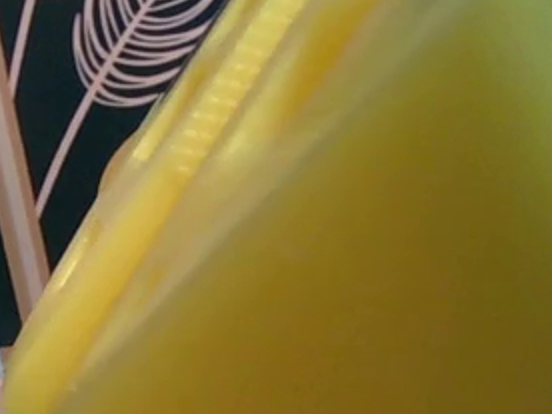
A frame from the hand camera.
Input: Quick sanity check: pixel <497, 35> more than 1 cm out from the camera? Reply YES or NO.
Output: YES
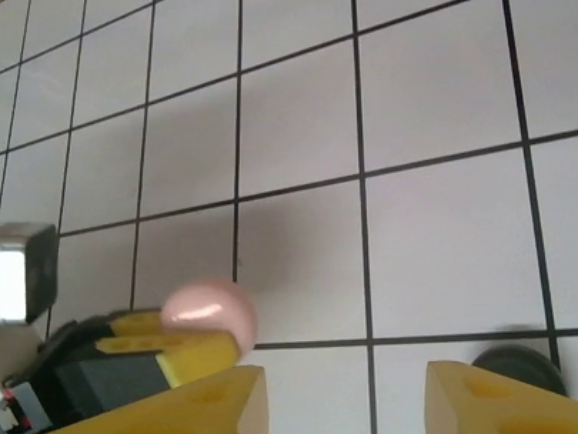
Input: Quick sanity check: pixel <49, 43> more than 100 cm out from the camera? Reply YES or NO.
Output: NO
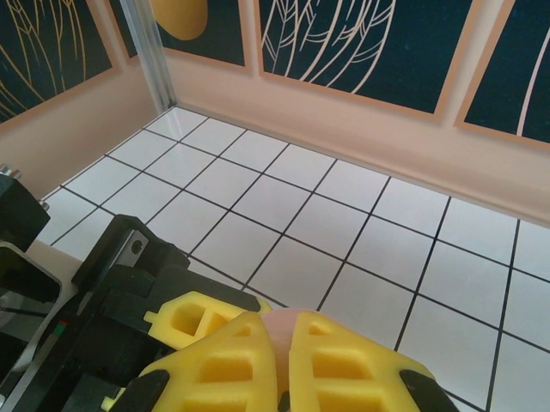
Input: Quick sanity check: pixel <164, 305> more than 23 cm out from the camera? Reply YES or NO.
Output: NO
